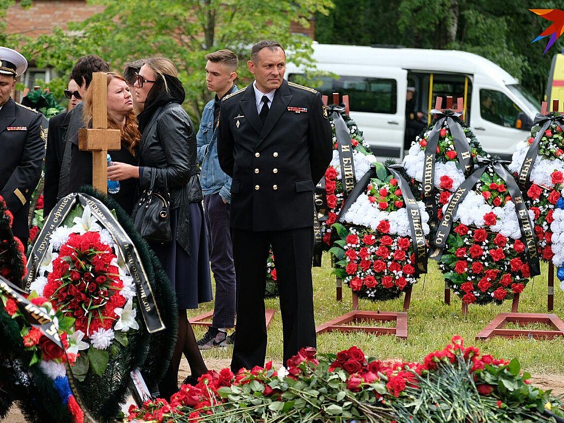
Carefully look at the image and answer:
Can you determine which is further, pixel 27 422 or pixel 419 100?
pixel 419 100

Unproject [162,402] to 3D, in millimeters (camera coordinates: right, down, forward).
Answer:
(-495, 792, 6212)

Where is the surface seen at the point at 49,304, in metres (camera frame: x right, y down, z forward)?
(-0.91, 0.36, 5.84)

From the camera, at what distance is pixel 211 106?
36.1 feet

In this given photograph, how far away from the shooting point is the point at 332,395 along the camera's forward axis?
5647 millimetres

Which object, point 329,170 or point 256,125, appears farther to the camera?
point 329,170

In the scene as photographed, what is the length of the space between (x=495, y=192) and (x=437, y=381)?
644cm

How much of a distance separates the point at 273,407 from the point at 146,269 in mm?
1657

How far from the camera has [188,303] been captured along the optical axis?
8239mm

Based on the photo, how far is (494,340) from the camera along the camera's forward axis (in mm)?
11052

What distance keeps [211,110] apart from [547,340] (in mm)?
3009

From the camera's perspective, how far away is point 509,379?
569cm

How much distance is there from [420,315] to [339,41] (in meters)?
27.7

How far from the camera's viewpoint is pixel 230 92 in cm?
1076

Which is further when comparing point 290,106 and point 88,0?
point 88,0

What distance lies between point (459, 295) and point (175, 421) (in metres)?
6.43

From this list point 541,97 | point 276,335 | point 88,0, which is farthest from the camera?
point 541,97

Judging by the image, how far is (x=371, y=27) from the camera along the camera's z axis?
39.2 meters

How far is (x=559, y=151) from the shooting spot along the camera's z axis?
12278mm

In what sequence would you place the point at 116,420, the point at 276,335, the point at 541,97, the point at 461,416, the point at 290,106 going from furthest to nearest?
the point at 541,97 → the point at 276,335 → the point at 290,106 → the point at 116,420 → the point at 461,416

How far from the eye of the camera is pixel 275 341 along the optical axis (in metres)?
10.9

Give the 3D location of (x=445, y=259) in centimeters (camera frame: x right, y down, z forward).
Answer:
(131, 39, 1202)

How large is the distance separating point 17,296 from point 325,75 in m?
20.3
